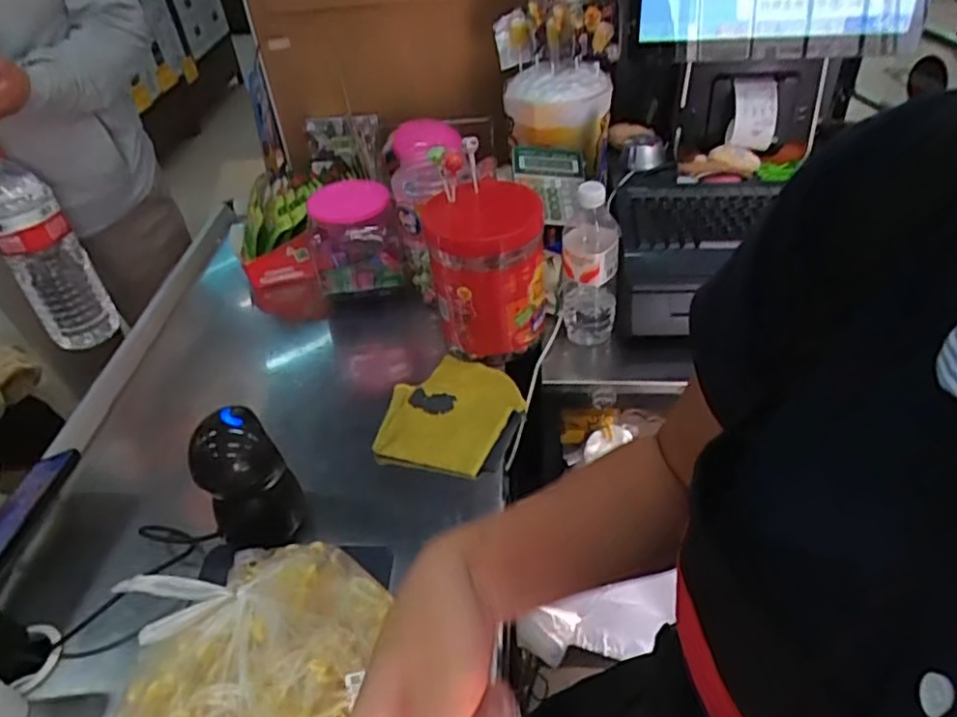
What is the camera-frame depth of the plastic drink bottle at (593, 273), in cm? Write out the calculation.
Edge pixels: (590, 180), (588, 346)
True size across the line of sight ≈ 21.7 cm
Size in the image = √((590 − 588)² + (346 − 180)²) = 166 px
Focal length ≈ 670 px
Distance = focal length × true size ÷ size in the image = 670 × 21.7 ÷ 166 = 87.6 cm
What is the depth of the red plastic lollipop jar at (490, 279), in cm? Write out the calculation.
Edge pixels: (483, 178), (482, 358)
True size across the line of sight ≈ 23.9 cm
Size in the image = √((483 − 482)² + (358 − 178)²) = 180 px
Distance = focal length × true size ÷ size in the image = 670 × 23.9 ÷ 180 = 89.0 cm
